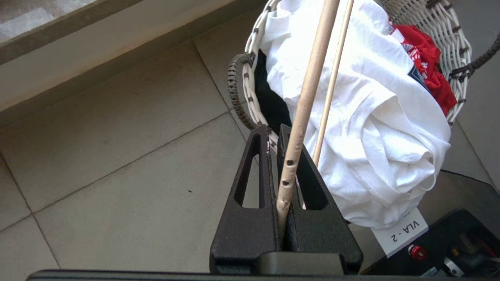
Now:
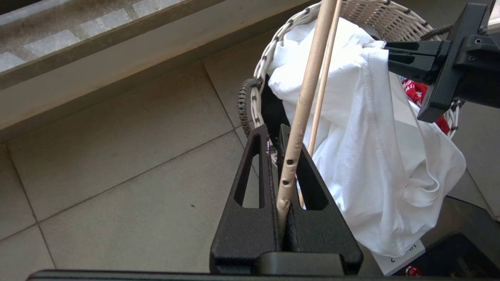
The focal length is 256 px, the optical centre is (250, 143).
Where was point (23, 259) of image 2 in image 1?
[21, 250]
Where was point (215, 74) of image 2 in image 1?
[207, 53]
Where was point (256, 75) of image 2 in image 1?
[247, 50]
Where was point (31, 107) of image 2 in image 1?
[12, 95]
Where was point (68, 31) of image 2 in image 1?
[40, 8]
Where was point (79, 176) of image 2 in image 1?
[70, 165]
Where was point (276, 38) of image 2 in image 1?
[268, 8]
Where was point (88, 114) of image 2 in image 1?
[75, 100]
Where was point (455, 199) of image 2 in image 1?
[457, 174]
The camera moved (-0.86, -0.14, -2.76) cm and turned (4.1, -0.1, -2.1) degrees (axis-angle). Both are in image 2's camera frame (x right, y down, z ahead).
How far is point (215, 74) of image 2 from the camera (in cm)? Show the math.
Same point in image 1: (207, 53)
Lens distortion: small
Corrected for the turn = (207, 53) rotated by (-4.1, 0.1, 2.1) degrees = (211, 72)
Parallax in x = 211 - 215 = -4 px, too small to triangulate
Depth ≈ 79.9 cm
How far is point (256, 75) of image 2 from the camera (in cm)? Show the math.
Same point in image 1: (247, 50)
Lens distortion: small
Corrected for the turn = (247, 50) rotated by (-4.1, 0.1, 2.1) degrees = (251, 70)
Parallax in x = 251 - 256 = -5 px, too small to triangulate
Depth ≈ 45.6 cm
